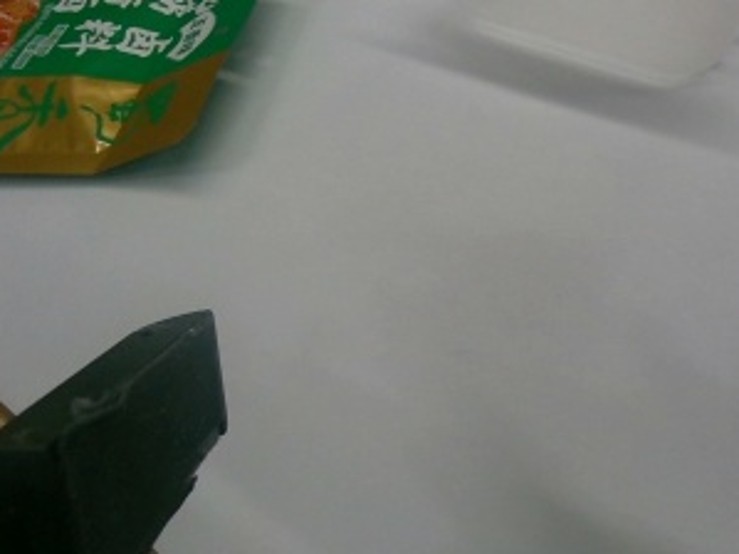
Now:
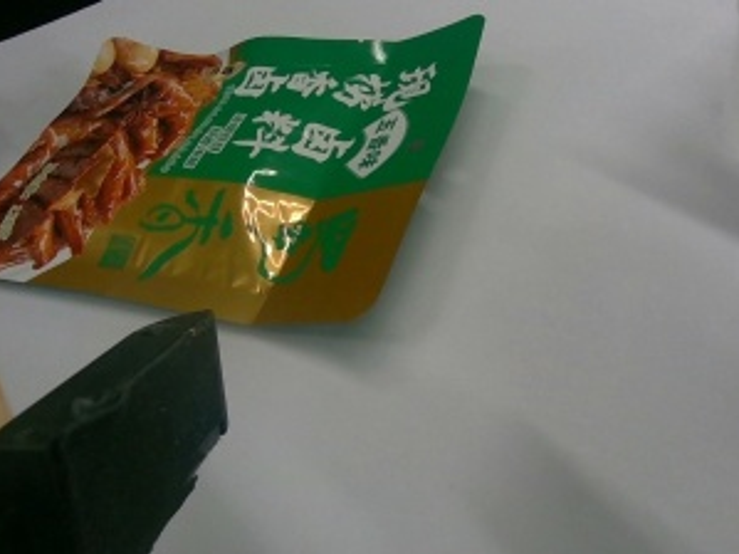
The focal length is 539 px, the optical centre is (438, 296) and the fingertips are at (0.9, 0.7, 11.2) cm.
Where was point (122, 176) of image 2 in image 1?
out of view
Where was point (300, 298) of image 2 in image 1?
[133, 145]
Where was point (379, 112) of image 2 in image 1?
[192, 16]
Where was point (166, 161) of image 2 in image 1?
out of view
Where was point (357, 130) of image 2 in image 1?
[175, 31]
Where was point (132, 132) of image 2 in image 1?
out of view
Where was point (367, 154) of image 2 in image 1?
[183, 45]
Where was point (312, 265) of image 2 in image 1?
[142, 126]
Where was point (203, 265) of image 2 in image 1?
[44, 141]
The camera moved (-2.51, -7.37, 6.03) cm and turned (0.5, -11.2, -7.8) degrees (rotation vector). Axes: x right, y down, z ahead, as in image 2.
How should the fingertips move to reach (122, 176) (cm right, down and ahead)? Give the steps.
Same point in image 1: out of view, so can't triangulate
Depth by eye ≈ 23.2 cm
Right of the camera ≈ -13.8 cm
Down from the camera ≈ -5.2 cm
Offset = (right, down, depth) - fingertips = (-13.8, -5.2, 23.2) - (0.9, 0.7, 11.2) = (-14.7, -5.9, 12.0) cm
Between the fingers? no
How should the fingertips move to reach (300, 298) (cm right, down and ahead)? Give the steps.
Same point in image 1: (133, 145)
Lens distortion: small
Without the rotation = (133, 145) rotated by (-0.5, 11.2, 7.8) degrees = (280, 132)
Shift in y = 132 - 298 = -166 px
Pixels from centre = 132 - 296 = -164 px
Depth = (focal length * move down - pixels from centre * move ahead) / shift = (539 * (-7.37) - (-164) * 6.03) / (-166) = (-3972.43 - (-988.92)) / (-166) = -2983.51 / (-166) = 18.0 cm
Right of the camera = (x - centre x) * depth / focal length = (300 - 438) * 18.0 / 539 = -4.6 cm
Down from the camera = (y - centre y) * depth / focal length = (298 - 296) * 18.0 / 539 = 0.1 cm
Offset = (right, down, depth) - fingertips = (-4.6, 0.1, 18.0) - (0.9, 0.7, 11.2) = (-5.5, -0.6, 6.8) cm
Between the fingers? no
